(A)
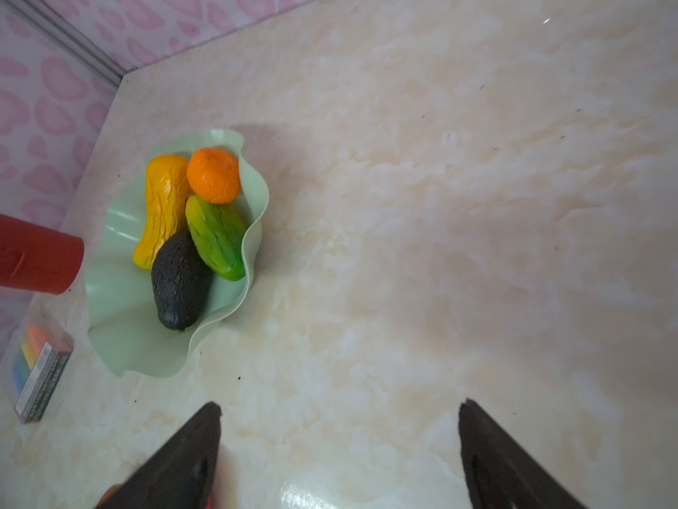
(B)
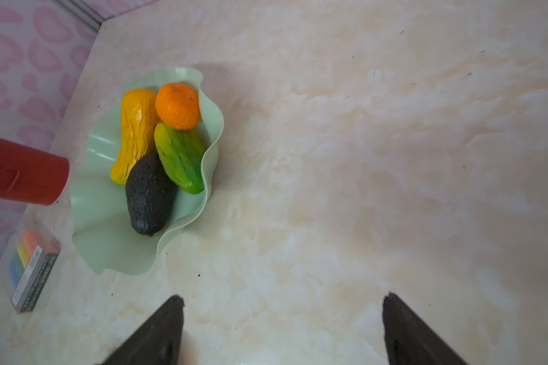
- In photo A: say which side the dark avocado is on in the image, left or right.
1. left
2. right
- 1.
